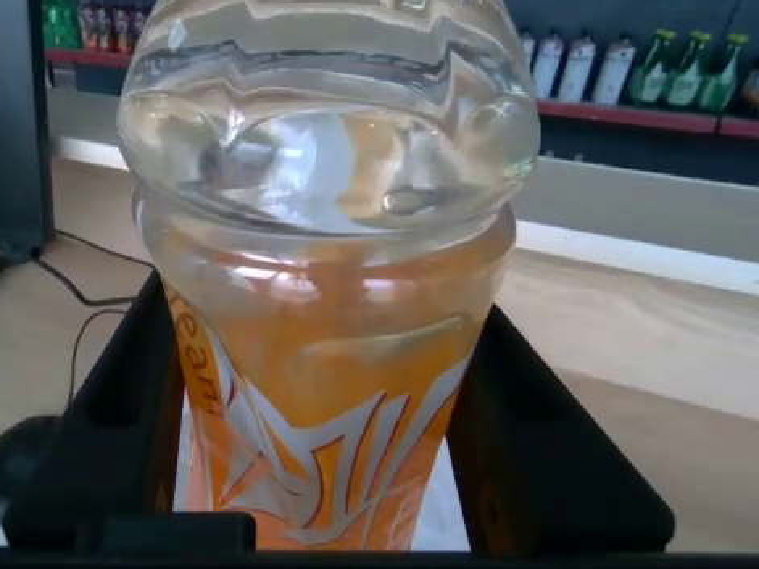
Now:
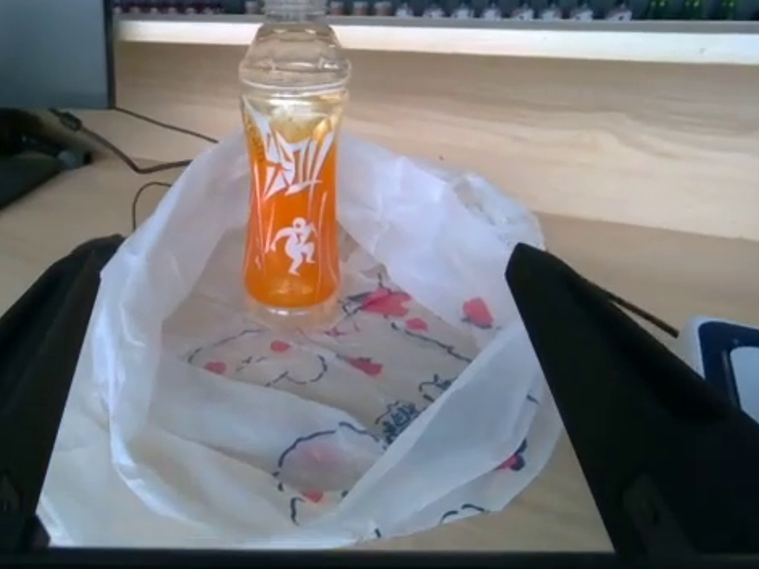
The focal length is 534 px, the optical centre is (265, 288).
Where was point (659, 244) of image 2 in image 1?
[676, 427]
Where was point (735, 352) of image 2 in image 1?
out of view
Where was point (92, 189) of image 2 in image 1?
[35, 304]
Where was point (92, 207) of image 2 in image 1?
[31, 336]
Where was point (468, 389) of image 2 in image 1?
out of view
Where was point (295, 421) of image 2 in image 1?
out of view
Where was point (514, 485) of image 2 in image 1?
out of view
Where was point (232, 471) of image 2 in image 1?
out of view
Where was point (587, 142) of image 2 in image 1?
[600, 302]
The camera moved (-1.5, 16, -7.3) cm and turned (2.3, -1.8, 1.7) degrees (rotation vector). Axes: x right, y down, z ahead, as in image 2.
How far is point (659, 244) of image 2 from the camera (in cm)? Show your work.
Match in image 1: (676, 427)
Lens distortion: small
Without the rotation = (676, 427) rotated by (-2.3, 1.8, -1.7) degrees = (713, 441)
Shift in y = 441 - 244 = 197 px
Pixels from centre = 441 - 288 = 153 px
Depth = (focal length × move down - pixels from centre × move ahead) / shift = (534 × 16 - 153 × (-7.3)) / 197 = (8544 - (-1116.9)) / 197 = 9660.9 / 197 = 49.0 cm
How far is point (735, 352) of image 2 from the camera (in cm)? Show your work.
Match in image 1: out of view, so can't triangulate
Depth ≈ 24.3 cm
